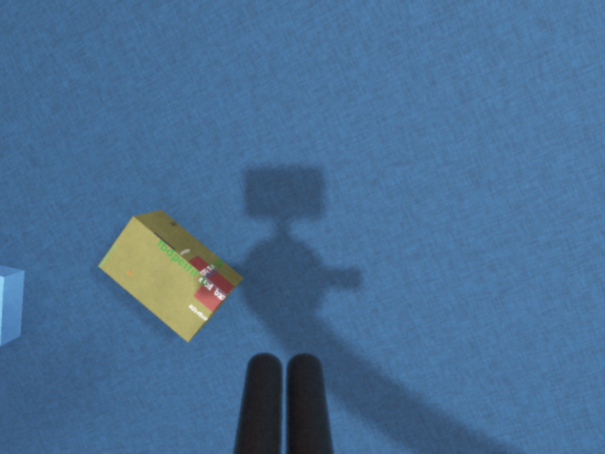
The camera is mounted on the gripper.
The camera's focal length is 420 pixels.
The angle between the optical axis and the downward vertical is 11 deg.
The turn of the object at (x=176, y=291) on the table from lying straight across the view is 39 deg.
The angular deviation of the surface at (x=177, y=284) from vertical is 90 deg.
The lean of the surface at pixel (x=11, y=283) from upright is 0 deg.
